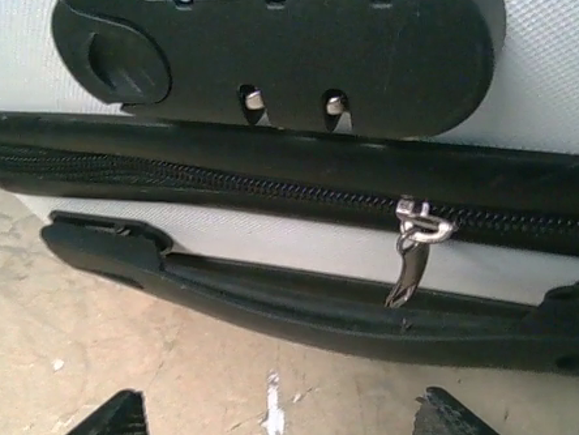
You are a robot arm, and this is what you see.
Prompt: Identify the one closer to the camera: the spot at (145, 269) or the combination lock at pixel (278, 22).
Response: combination lock at pixel (278, 22)

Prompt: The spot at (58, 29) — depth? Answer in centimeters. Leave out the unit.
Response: 9.9

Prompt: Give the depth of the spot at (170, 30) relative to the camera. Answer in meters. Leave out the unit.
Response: 0.091

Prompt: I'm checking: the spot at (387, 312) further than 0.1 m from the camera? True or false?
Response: True

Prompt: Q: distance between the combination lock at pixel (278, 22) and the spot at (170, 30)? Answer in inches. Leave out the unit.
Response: 0.8

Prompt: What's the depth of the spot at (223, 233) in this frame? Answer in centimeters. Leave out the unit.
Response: 16.4

